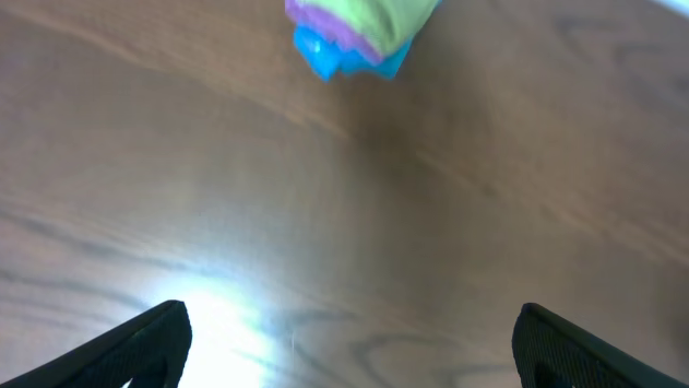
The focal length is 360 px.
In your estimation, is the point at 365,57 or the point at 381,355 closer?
the point at 365,57

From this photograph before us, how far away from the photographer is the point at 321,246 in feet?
1.285

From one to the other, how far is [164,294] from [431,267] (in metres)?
0.291

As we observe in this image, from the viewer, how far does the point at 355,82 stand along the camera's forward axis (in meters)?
0.410

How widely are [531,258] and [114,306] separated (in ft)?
1.539

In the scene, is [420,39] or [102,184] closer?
[102,184]

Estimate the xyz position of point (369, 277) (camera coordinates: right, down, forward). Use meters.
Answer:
(0.028, 0.093, 0.398)

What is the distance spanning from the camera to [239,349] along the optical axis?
14.62 inches

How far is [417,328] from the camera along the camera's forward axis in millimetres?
404

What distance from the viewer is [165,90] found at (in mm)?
376

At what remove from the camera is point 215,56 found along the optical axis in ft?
1.267

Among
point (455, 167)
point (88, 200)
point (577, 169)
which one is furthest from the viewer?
point (577, 169)

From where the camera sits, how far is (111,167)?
36.2 centimetres

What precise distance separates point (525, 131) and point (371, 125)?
0.199 meters

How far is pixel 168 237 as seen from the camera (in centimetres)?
36.7

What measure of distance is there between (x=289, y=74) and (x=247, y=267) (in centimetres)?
21.6

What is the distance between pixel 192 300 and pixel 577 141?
0.500m

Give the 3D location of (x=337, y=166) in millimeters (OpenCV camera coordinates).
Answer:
(-7, -31, 400)

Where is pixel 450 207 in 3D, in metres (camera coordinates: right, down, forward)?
(0.126, 0.016, 0.419)

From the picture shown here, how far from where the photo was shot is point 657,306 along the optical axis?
0.457 meters

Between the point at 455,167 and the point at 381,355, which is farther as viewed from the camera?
the point at 455,167

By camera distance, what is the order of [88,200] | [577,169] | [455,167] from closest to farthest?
[88,200] < [455,167] < [577,169]

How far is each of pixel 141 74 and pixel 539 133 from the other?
470mm
